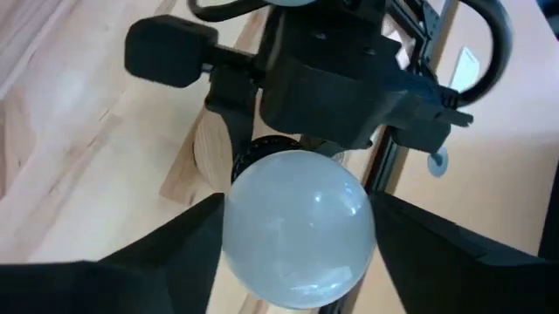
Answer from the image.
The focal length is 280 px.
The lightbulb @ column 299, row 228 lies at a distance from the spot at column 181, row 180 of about 33 centimeters.
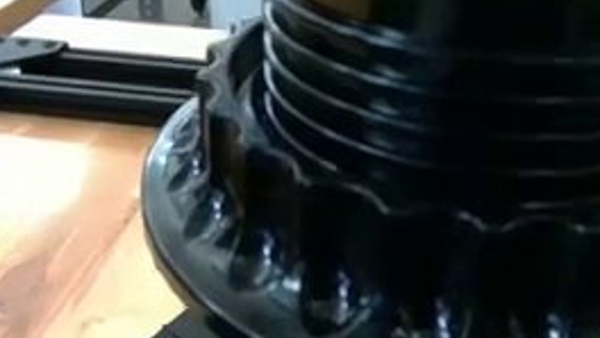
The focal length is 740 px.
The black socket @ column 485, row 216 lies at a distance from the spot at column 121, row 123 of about 47 centimeters.
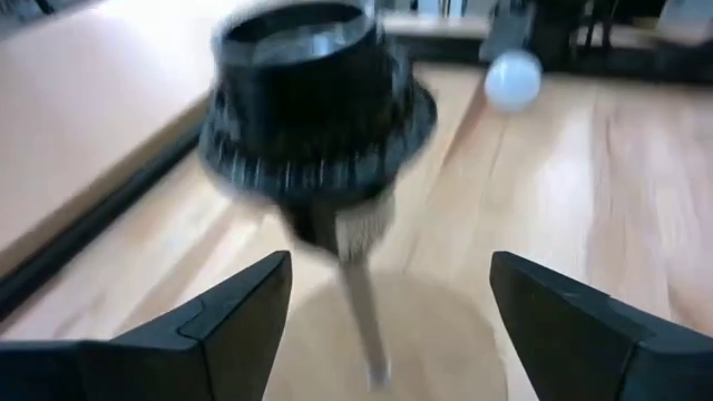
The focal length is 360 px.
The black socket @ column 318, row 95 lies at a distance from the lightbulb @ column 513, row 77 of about 41 centimeters.
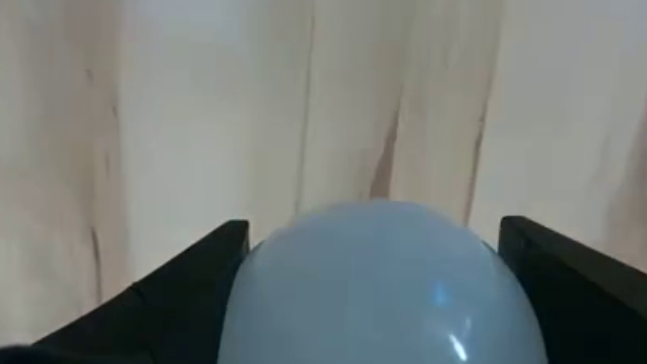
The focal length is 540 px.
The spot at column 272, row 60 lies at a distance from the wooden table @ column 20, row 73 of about 12 centimeters.
